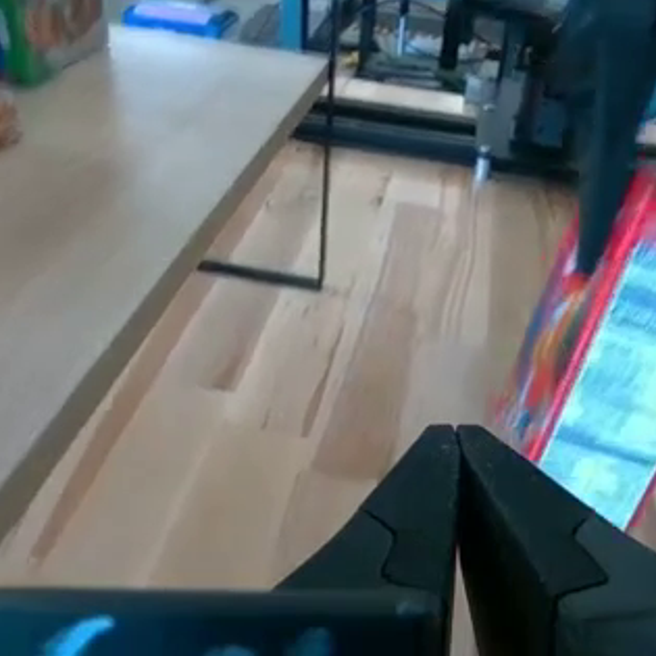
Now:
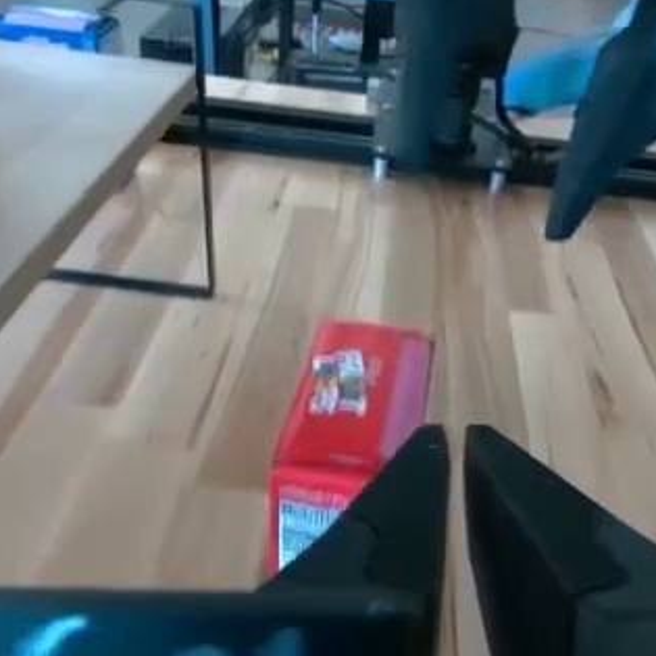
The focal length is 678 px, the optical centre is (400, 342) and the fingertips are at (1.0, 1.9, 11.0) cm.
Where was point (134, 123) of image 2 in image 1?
[277, 112]
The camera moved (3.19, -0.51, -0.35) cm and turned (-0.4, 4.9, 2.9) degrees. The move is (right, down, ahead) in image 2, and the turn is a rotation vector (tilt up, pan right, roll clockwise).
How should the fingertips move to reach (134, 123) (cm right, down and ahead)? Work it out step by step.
In image 1: (277, 112)
Lens distortion: small
With the camera's turn undone = (277, 112) rotated by (0.4, -4.9, -2.9) degrees = (204, 110)
Parallax in x = 204 - 134 = 70 px
Pixels from centre = 204 - 400 = -196 px
Depth = (focal length * move right - pixels from centre * move ahead) / parallax = (678 * 3.19 - (-196) * (-0.35)) / 70 = (2162.82 - 68.6) / 70 = 2094.22 / 70 = 29.9 cm
Right of the camera = (x - centre x) * depth / focal length = (134 - 400) * 29.9 / 678 = -11.7 cm
Down from the camera = (y - centre y) * depth / focal length = (123 - 342) * 29.9 / 678 = -9.7 cm
Offset = (right, down, depth) - fingertips = (-11.7, -9.7, 29.9) - (1.0, 1.9, 11.0) = (-12.7, -11.6, 18.9) cm
Is that point where the fingertips would close? no
